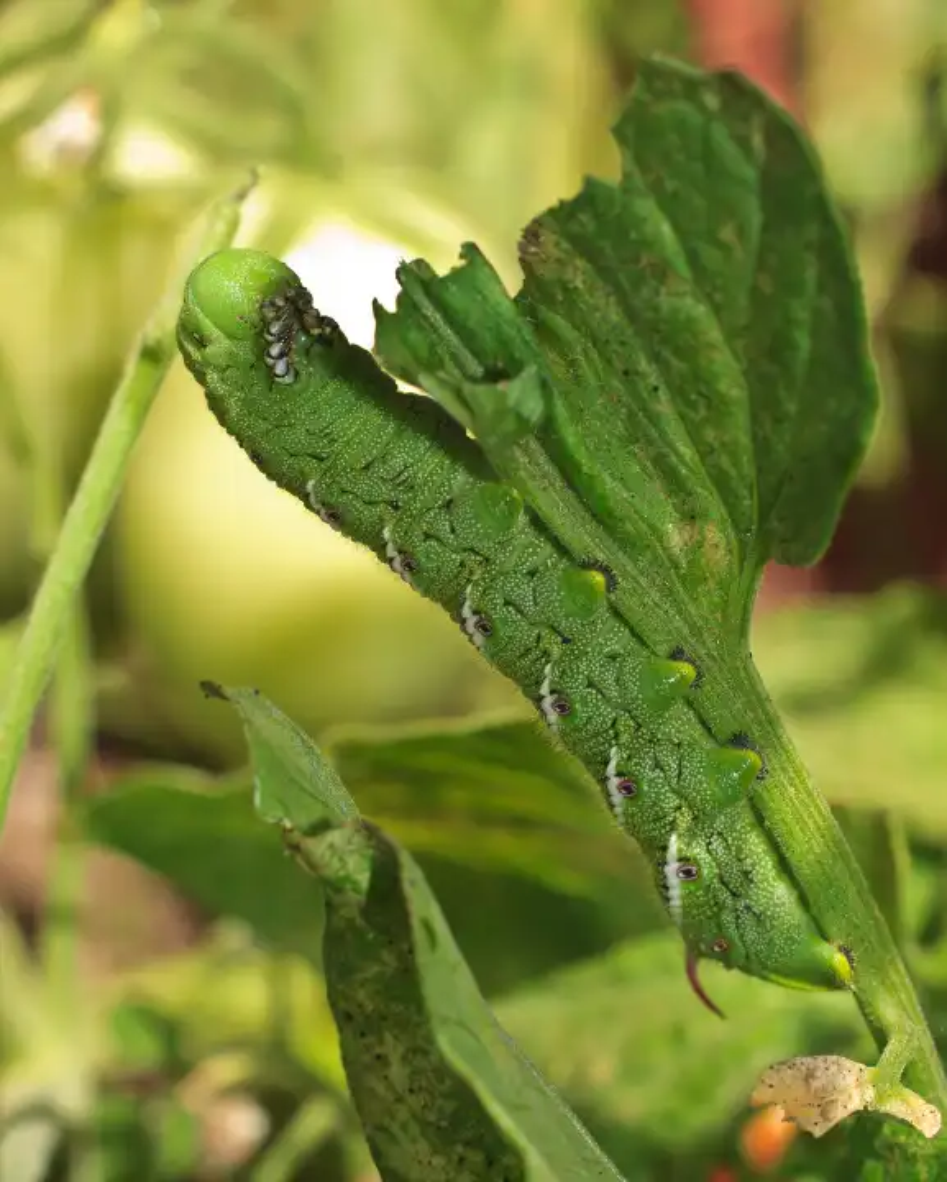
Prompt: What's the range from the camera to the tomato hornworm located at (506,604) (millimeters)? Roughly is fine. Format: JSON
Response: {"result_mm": 153}

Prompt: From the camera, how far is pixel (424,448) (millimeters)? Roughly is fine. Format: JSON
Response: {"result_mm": 150}

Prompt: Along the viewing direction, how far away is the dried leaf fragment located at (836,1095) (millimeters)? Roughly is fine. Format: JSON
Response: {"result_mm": 145}

